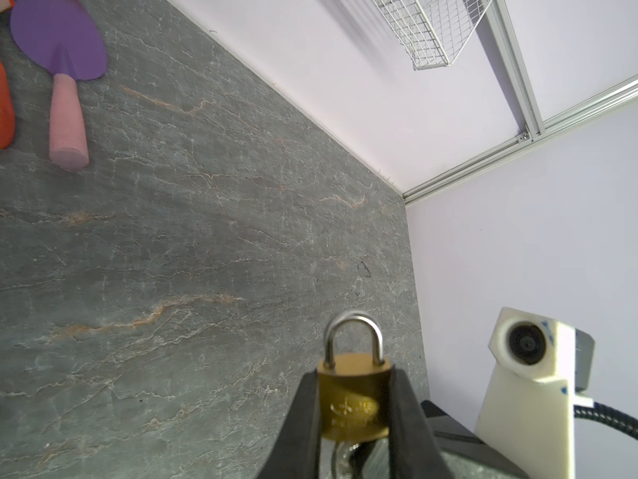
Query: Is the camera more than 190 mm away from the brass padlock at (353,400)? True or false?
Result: false
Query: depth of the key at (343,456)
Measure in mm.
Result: about 61 mm
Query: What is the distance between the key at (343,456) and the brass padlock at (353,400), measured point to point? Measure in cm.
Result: about 1.8 cm
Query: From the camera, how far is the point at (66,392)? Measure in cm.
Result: about 25.2 cm
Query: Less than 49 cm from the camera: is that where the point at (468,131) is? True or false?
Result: false
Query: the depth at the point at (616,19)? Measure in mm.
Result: about 434 mm
